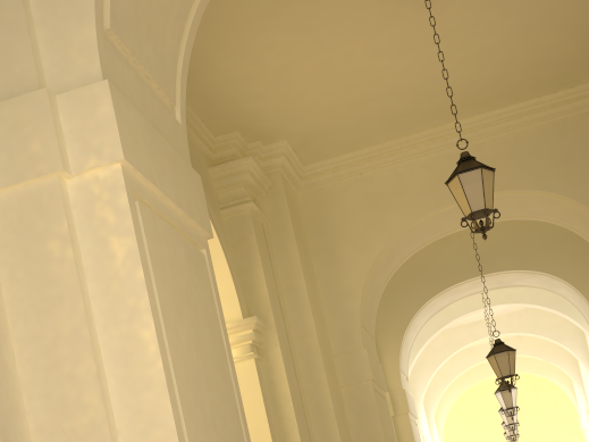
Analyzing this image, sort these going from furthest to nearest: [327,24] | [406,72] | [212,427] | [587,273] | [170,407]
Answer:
1. [587,273]
2. [406,72]
3. [327,24]
4. [212,427]
5. [170,407]

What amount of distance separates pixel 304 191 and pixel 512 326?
13855mm

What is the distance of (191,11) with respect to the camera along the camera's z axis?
6.85 meters

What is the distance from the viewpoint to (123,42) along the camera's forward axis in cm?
583

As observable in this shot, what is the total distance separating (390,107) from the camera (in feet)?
42.1

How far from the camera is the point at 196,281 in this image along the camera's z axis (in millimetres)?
5978

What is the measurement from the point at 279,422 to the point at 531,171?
4.86 metres

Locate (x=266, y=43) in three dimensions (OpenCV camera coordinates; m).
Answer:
(-0.28, -1.73, 10.79)

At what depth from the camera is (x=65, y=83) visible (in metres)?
5.41

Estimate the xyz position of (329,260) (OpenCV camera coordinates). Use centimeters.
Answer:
(48, 54, 1375)

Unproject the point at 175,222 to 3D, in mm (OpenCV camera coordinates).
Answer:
(-684, 16, 5902)

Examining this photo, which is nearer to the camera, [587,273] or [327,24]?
[327,24]

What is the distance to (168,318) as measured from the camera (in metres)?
5.21

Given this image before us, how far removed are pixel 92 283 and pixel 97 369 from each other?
1.53 ft

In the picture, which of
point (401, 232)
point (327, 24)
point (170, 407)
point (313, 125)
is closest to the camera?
point (170, 407)

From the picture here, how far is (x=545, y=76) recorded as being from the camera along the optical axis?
1296 centimetres

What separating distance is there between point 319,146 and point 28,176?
8.50 metres

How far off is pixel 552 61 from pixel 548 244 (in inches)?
224

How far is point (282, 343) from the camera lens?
1192cm

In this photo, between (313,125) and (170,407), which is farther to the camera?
(313,125)

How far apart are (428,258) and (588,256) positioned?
9.15ft

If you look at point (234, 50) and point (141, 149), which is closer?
point (141, 149)

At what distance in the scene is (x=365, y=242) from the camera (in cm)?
1371
